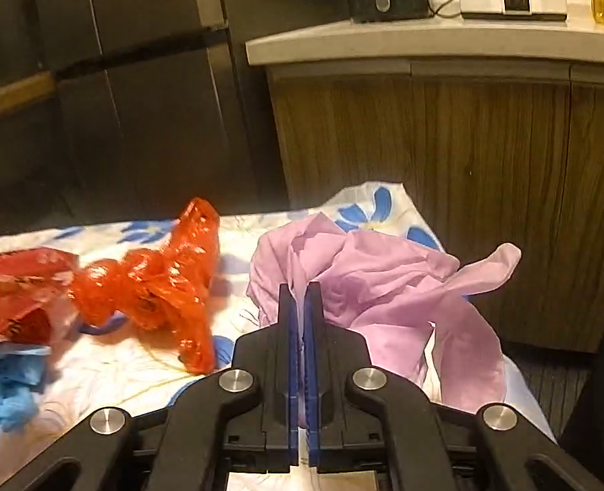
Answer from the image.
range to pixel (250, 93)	84.8 cm.
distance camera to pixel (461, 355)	13.3 cm.
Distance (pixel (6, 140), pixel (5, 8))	44.6 cm.
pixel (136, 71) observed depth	84.4 cm.
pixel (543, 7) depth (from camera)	68.0 cm.
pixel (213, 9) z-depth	71.1 cm.
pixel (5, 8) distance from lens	92.9 cm.
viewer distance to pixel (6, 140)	104.7 cm.
